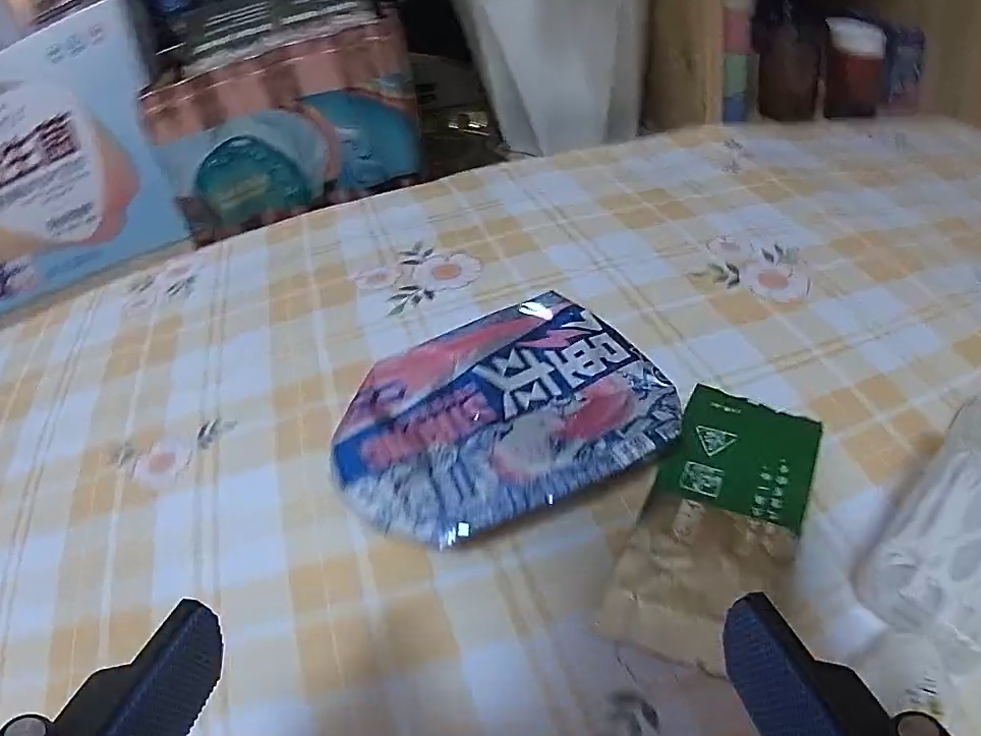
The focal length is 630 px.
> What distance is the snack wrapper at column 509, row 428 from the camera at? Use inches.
8.3 inches.
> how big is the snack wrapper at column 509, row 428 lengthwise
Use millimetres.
Looks like 119 millimetres.
